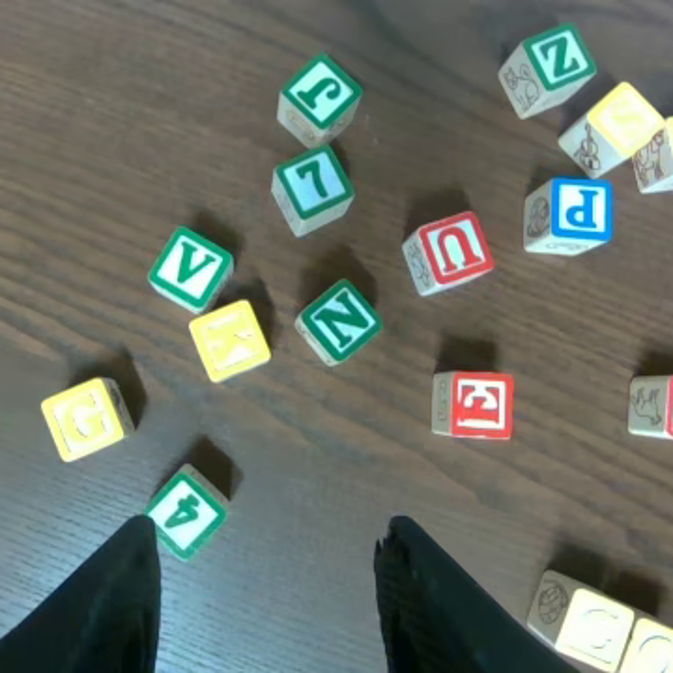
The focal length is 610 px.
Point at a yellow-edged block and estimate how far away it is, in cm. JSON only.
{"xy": [229, 335], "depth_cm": 28.1}
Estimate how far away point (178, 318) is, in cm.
31.2
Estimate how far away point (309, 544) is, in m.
0.302
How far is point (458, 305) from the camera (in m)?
0.317
